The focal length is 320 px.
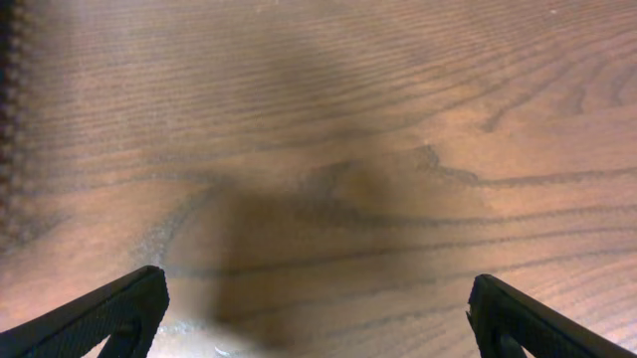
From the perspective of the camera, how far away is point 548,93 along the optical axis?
231 mm

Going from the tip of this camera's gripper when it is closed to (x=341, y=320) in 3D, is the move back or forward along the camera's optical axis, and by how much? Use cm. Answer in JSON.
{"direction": "forward", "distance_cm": 7.3}

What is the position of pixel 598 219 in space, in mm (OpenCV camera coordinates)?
(179, 26, 203)

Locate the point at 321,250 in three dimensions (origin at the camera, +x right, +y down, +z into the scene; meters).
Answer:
(0.004, 0.040, 0.178)

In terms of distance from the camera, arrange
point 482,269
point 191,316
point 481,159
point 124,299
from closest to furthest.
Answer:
1. point 124,299
2. point 191,316
3. point 482,269
4. point 481,159

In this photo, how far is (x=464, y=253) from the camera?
186 millimetres

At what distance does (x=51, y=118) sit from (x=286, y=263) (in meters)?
0.159

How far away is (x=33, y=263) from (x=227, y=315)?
10.1cm

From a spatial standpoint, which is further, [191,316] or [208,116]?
[208,116]

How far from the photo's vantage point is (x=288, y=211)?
18.3 cm

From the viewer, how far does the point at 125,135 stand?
18.7cm

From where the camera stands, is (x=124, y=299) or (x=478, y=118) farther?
(x=478, y=118)

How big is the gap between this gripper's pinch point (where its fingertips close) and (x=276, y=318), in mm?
81

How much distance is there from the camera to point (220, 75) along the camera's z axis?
0.207 metres

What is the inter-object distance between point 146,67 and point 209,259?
128 millimetres

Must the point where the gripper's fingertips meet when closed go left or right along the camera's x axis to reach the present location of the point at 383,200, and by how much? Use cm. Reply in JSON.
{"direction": "right", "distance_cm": 4.0}

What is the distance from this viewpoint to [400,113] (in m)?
0.212

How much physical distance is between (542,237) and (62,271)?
268 millimetres

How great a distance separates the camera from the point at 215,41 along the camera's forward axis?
215mm

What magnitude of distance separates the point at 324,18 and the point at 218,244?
17.2 cm

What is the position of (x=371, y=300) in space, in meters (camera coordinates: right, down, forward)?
(0.030, 0.066, 0.172)

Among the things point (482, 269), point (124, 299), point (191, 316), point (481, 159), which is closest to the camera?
point (124, 299)

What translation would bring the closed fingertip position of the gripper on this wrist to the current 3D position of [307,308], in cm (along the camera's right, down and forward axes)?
(-0.4, 3.3, 7.3)

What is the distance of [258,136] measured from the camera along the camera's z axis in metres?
0.196

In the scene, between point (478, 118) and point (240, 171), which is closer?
point (240, 171)

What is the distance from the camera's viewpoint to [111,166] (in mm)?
180

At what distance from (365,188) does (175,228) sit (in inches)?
4.29
